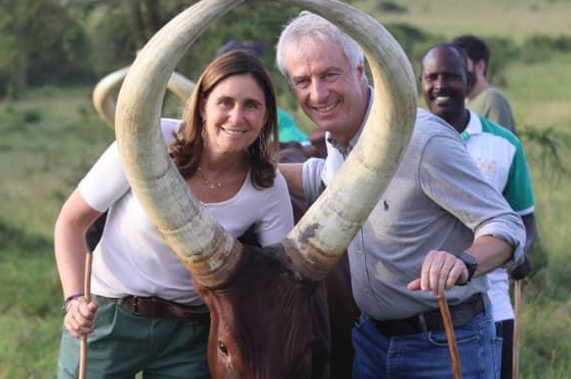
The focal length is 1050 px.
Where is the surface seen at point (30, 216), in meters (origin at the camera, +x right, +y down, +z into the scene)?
(-3.19, 0.34, 13.32)

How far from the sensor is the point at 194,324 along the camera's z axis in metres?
3.57

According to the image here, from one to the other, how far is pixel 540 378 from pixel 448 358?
3226mm

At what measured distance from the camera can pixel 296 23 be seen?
138 inches

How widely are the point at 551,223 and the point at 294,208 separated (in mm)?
6939

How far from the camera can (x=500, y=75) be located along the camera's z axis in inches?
1128

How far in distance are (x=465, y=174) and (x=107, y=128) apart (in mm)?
11447

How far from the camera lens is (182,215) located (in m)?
3.17

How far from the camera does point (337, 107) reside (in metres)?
3.42

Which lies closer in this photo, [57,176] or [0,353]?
[0,353]

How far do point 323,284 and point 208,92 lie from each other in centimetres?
82

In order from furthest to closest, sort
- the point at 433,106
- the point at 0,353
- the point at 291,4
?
the point at 0,353, the point at 433,106, the point at 291,4

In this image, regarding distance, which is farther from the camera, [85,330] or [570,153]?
[570,153]

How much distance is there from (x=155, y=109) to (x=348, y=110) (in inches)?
27.1

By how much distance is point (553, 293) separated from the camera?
800cm

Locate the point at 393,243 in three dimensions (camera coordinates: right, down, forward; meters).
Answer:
(0.35, 0.18, 3.41)

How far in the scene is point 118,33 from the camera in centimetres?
1193

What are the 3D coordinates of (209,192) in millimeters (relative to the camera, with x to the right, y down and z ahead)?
(-251, 11, 3505)

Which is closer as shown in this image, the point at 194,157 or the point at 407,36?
the point at 194,157

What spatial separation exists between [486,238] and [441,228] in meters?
0.25

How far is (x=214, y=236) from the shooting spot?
3226mm

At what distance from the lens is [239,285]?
3.28 meters

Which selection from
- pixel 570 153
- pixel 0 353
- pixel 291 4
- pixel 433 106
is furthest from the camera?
pixel 570 153
